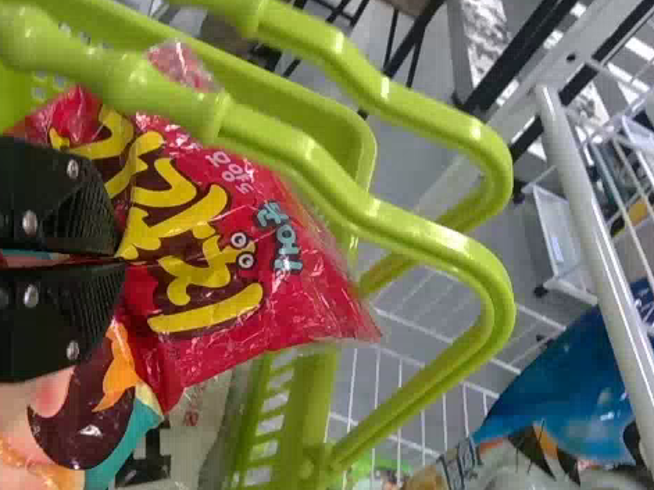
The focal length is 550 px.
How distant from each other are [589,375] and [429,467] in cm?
14.5

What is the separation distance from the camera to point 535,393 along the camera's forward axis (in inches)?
15.22

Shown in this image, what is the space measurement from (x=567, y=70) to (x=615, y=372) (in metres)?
0.184

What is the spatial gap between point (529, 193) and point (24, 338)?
7.889 feet

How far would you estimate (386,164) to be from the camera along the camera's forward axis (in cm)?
209.7

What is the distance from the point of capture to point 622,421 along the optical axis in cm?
32.4

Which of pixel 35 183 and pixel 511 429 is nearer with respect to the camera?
pixel 35 183

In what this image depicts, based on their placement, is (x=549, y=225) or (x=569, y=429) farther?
(x=549, y=225)

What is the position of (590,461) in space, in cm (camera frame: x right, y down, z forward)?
(15.7, 12.9, 32.5)

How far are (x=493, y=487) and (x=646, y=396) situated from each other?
0.213 m

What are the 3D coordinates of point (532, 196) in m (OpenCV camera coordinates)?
(0.851, -0.201, 2.301)

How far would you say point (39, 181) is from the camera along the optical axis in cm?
12.8

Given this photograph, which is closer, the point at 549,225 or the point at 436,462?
the point at 436,462

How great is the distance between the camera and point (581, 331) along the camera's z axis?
0.378 metres

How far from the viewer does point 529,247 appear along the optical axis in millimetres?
2113

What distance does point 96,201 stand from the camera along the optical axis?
15.3 cm

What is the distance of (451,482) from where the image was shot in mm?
389

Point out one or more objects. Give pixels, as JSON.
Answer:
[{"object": "basket", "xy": [351, 156]}, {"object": "red bag", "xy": [220, 217]}]
